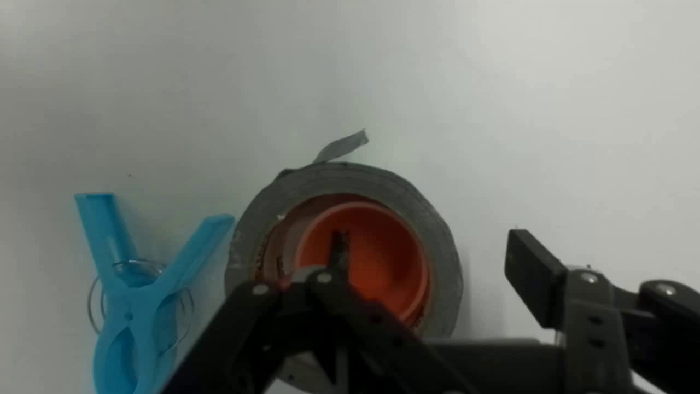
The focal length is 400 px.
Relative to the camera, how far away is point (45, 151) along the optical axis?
0.757 feet

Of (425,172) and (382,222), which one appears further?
(425,172)

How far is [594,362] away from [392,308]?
0.108 meters

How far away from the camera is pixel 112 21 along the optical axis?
22.2 centimetres

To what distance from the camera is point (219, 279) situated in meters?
0.223

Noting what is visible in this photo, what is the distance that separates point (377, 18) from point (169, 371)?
0.729ft

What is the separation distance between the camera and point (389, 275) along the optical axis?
19.4cm

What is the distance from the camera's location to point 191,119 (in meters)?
0.221

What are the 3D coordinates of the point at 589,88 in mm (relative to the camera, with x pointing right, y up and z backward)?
(119, 54, -200)

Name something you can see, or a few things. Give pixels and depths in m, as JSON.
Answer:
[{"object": "grey masking tape", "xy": [437, 230], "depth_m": 0.160}, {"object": "orange cup", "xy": [383, 262], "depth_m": 0.193}, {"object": "blue clip", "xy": [128, 306], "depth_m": 0.208}]

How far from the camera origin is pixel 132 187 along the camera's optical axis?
0.743 feet

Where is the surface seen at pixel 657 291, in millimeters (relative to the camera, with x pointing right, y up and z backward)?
(85, -26, -112)

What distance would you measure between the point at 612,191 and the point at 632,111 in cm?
4.1

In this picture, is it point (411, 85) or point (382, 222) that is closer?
point (382, 222)

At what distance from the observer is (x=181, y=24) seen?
0.218 meters

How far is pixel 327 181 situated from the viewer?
16.0 cm

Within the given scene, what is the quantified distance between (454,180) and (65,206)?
0.220 metres
